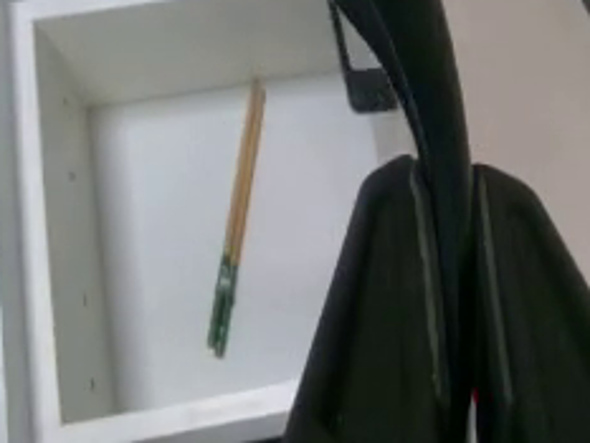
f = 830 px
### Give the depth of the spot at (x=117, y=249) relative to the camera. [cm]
The distance from the camera to the spot at (x=117, y=249) is 71.1 cm.

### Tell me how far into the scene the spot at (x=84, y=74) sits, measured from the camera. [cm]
The spot at (x=84, y=74) has a depth from the camera of 70.3 cm.

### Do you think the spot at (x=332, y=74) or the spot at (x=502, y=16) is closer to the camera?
Of the spot at (x=332, y=74) and the spot at (x=502, y=16), the one in front from the camera's view is the spot at (x=502, y=16).

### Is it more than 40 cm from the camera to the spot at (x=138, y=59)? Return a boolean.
true

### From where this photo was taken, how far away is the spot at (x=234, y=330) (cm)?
The range from the camera to the spot at (x=234, y=330) is 68.0 cm.

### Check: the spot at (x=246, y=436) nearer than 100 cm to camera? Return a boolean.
true

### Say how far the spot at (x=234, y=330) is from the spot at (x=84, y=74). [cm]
A string stretched from the spot at (x=234, y=330) to the spot at (x=84, y=74) would measure 24.4 cm.

